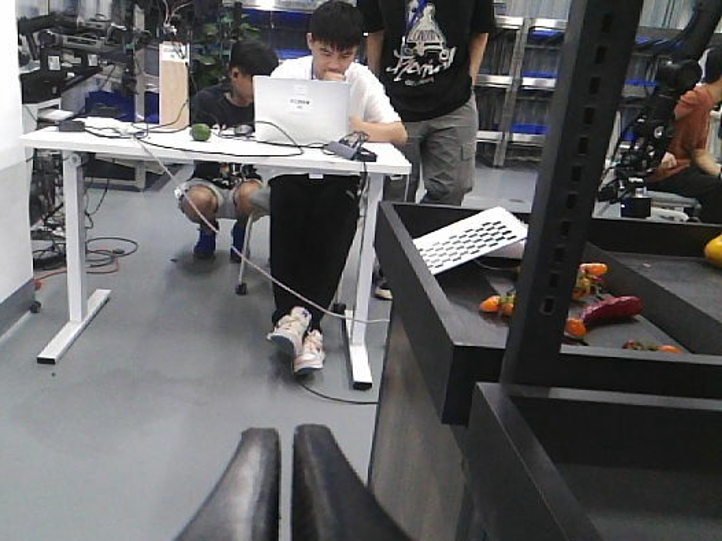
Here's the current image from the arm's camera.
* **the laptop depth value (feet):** 7.3
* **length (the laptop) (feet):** 1.0
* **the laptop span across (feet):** 0.7
